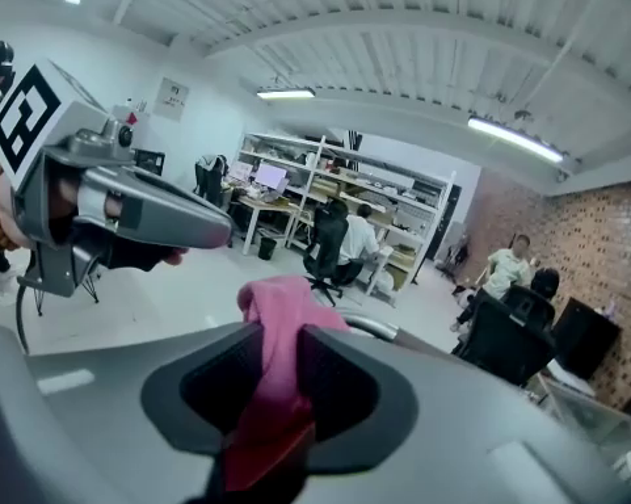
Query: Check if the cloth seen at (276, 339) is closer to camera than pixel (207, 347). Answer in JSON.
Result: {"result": false}
